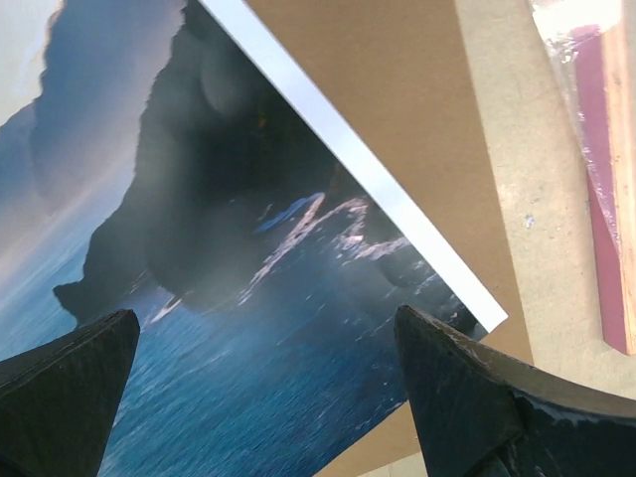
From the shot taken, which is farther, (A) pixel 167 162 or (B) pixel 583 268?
(B) pixel 583 268

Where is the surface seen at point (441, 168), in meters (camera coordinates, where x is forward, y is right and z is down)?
(0.259, 0.073, -0.042)

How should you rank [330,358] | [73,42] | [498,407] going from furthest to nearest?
[330,358], [73,42], [498,407]

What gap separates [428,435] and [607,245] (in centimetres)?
23.3

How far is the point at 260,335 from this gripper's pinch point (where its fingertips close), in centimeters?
12.8

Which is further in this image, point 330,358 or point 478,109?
point 330,358

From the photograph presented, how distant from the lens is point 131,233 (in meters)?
0.236

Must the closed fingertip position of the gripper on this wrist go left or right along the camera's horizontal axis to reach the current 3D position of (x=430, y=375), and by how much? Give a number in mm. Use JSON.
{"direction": "right", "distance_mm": 48}

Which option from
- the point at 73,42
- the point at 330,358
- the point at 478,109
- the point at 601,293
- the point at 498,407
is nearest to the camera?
the point at 498,407

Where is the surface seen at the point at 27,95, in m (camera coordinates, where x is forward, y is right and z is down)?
(0.206, -0.148, -0.073)

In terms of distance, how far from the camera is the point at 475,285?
286 mm

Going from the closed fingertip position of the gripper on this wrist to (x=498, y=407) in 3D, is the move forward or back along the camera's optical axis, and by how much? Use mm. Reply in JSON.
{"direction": "back", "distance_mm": 66}

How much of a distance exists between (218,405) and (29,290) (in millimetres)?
137

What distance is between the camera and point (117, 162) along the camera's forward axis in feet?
0.733

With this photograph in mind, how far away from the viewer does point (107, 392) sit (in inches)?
4.60

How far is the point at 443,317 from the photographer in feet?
0.947

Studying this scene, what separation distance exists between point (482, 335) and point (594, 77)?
174 millimetres

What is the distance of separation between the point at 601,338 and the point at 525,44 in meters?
0.216

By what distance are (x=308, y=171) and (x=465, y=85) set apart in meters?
0.101

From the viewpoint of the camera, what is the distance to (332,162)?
0.806 ft

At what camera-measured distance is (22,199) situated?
0.721 ft

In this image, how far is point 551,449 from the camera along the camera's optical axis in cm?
6.6

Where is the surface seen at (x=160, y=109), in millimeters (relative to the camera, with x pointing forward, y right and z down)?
(220, -83, -68)

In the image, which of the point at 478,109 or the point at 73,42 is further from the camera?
the point at 478,109

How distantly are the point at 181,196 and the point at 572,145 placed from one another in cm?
24.0

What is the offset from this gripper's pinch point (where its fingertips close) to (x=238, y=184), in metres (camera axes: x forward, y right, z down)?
(0.092, -0.027, -0.057)

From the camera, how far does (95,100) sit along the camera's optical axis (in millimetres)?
213
